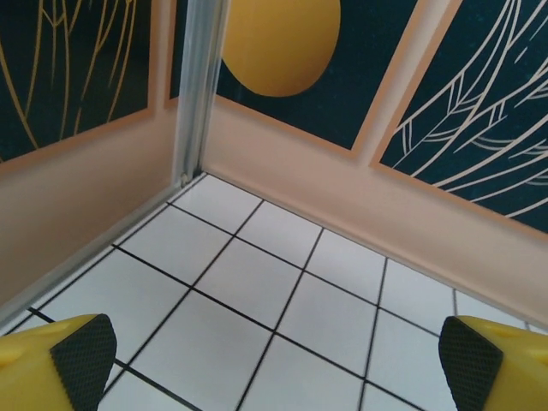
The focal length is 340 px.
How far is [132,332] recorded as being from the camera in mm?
311

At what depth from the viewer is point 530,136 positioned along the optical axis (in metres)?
0.38

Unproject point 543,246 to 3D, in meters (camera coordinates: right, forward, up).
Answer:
(0.349, 0.432, -0.050)

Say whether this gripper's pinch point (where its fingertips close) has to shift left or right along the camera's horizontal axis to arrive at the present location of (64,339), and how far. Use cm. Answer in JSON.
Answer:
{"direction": "left", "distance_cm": 4.8}

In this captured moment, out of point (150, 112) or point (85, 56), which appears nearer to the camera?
point (85, 56)

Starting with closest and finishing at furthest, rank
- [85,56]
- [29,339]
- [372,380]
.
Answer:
[29,339], [85,56], [372,380]

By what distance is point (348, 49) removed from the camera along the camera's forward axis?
16.00 inches

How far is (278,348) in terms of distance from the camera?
0.34 m

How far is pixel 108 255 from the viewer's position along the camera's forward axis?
370 millimetres

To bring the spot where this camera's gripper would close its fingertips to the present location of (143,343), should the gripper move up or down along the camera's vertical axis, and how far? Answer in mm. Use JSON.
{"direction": "down", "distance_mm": 89}

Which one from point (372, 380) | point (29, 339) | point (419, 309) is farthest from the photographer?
point (419, 309)

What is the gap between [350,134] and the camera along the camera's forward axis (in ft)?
1.50

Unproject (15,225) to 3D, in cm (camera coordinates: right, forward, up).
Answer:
(-23.1, 30.1, -1.6)

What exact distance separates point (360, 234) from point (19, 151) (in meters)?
0.42

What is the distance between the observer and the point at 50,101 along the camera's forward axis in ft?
0.97

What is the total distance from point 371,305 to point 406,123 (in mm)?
229

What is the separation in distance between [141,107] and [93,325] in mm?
379

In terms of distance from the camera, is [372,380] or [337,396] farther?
[372,380]

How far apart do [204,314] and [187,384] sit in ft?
0.23

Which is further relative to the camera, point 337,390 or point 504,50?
point 504,50

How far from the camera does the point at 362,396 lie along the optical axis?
0.32 metres

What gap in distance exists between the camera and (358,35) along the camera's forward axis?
395 mm

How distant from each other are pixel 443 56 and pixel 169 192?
386mm

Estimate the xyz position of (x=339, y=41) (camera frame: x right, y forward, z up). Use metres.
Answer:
(0.081, 0.406, 0.200)

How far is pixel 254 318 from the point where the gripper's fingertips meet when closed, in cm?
27.5

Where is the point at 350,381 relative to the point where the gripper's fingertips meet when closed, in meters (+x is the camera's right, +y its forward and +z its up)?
(0.075, 0.234, -0.135)

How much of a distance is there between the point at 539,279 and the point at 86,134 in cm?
59.1
